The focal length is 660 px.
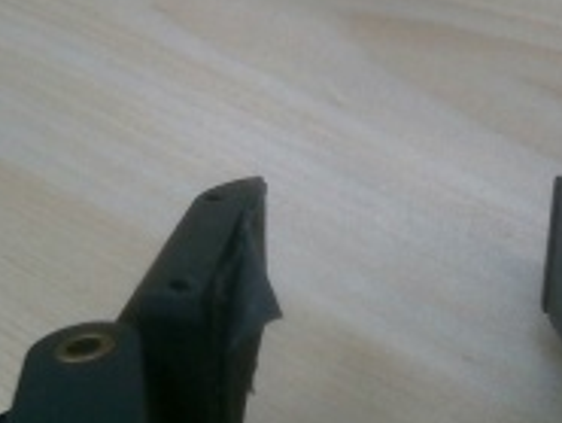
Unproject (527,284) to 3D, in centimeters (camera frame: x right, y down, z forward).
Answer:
(4.5, 1.3, 11.8)

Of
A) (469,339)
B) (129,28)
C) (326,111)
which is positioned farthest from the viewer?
(129,28)

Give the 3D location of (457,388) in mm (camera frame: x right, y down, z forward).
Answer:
(32, 31, 117)

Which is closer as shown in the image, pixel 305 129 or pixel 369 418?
pixel 369 418

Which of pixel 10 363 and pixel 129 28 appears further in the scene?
pixel 129 28

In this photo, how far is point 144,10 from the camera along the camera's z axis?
176 mm

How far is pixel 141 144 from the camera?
0.16 metres

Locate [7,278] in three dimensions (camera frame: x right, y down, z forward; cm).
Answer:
(-6.2, 1.5, 15.9)

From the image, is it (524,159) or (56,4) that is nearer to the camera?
(524,159)

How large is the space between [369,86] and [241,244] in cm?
7.1

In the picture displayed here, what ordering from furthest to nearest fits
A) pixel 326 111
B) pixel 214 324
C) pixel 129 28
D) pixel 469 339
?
pixel 129 28 → pixel 326 111 → pixel 469 339 → pixel 214 324

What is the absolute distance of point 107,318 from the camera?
0.15m

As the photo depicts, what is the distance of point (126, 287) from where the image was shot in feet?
0.48

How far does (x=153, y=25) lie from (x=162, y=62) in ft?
0.04

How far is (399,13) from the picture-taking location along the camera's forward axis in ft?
0.49

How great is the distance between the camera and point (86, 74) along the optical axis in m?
0.17

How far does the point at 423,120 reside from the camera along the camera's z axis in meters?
0.14

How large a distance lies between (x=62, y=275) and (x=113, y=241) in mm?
14

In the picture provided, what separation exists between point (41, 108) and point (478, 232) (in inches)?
4.55

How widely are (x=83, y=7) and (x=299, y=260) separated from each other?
9.9 centimetres

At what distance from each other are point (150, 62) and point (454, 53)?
0.08 metres

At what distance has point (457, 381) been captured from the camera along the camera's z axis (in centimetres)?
11.7

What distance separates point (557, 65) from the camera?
5.15 inches
